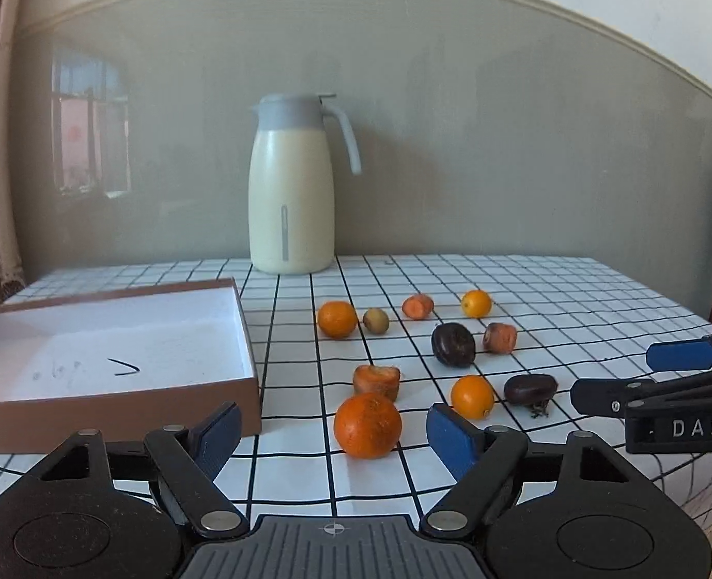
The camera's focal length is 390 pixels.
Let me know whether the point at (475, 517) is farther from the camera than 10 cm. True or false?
false
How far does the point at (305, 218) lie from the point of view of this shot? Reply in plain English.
54.3 cm.
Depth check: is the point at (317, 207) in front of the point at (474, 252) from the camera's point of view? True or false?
true
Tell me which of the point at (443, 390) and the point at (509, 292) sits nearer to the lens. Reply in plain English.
Closer: the point at (443, 390)
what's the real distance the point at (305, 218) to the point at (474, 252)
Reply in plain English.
About 36.2 cm, straight-line.
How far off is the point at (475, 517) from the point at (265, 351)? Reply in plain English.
About 31.4 cm.
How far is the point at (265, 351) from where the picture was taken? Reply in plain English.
35.4 cm from the camera.
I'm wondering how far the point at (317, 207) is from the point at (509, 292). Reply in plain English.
Around 30.2 cm.
